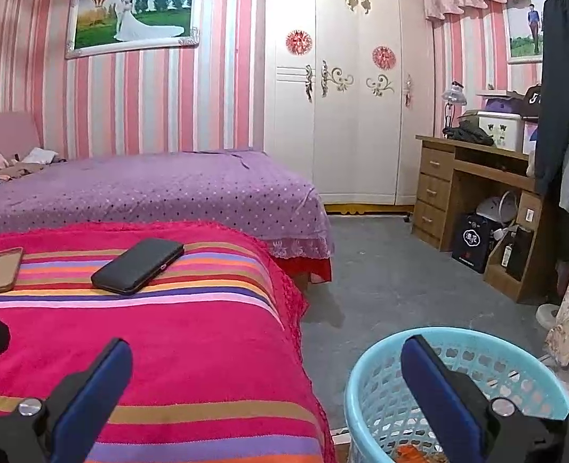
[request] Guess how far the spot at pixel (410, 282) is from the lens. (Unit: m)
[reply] Roughly 1.59 metres from the viewpoint.
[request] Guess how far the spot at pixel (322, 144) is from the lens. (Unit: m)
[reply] Roughly 2.56 metres from the viewpoint.
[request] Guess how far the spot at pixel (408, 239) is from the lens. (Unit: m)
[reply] Roughly 2.22 metres from the viewpoint.
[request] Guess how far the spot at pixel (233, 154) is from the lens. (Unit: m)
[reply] Roughly 2.41 metres from the viewpoint.
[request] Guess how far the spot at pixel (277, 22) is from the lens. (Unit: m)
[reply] Roughly 2.19 metres from the viewpoint.
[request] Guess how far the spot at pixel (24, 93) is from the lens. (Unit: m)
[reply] Roughly 2.27 metres from the viewpoint.
